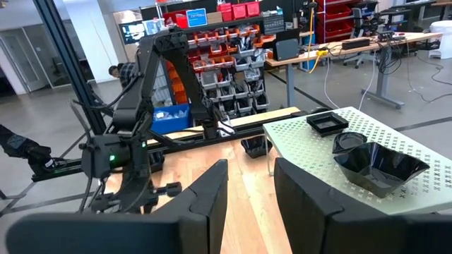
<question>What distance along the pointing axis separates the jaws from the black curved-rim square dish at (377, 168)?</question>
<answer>8.4 inches</answer>
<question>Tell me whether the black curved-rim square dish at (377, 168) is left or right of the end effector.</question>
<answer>right</answer>
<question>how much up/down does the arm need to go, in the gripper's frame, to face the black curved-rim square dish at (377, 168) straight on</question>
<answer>down: 5.0 inches</answer>
